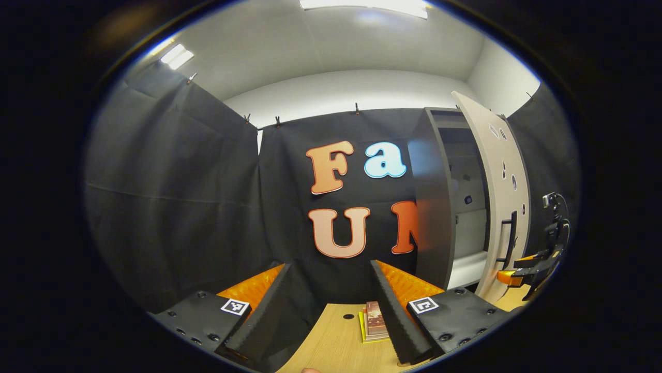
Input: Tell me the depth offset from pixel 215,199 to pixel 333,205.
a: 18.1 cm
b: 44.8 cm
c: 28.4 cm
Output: c
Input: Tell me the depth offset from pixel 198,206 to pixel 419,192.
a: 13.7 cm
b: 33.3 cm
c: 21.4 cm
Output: a
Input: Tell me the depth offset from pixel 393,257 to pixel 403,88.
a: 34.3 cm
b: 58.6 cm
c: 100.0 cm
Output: b
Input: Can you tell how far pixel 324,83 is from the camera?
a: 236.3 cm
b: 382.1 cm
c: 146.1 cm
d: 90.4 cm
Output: c
